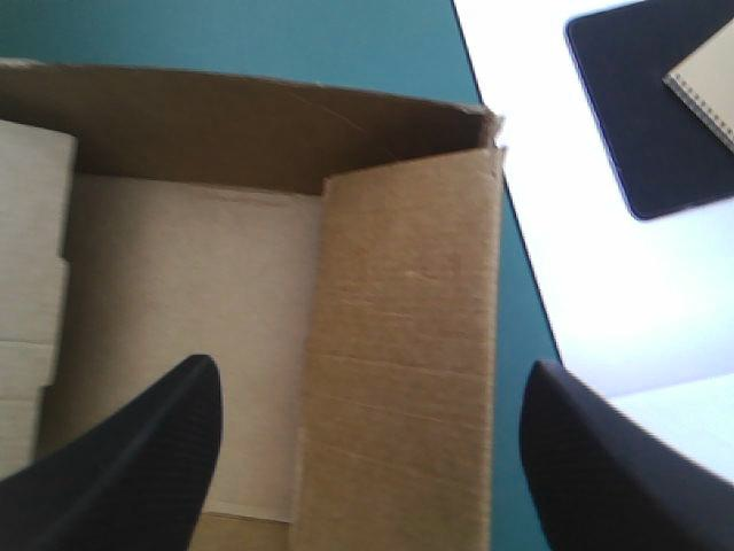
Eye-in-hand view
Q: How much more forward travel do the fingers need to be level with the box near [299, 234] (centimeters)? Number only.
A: 19.9
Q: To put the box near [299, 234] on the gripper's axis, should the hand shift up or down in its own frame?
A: down
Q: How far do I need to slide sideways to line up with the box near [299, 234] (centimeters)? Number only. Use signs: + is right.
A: -3.9
